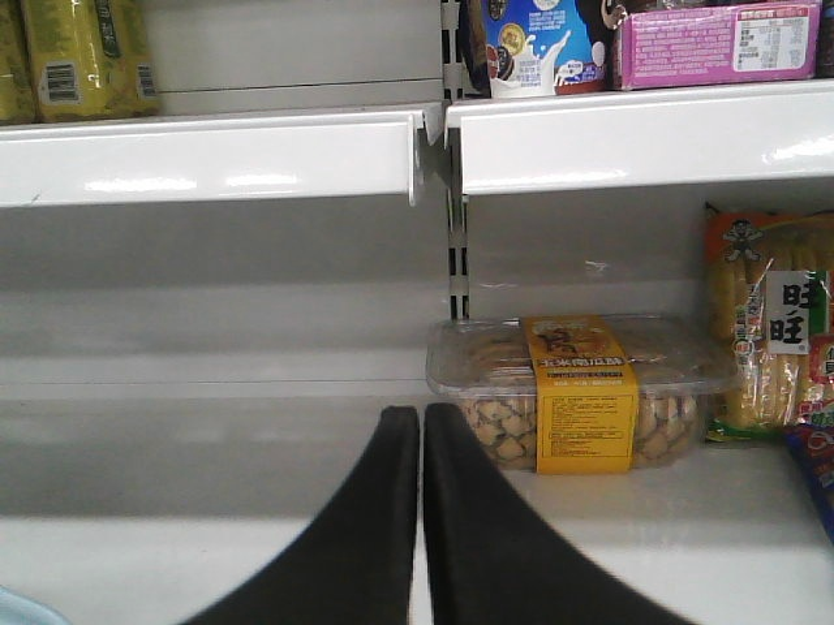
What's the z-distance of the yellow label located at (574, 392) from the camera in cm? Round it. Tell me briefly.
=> That's 48 cm.
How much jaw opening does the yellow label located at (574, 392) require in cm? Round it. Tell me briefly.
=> Around 7 cm, I'd say.
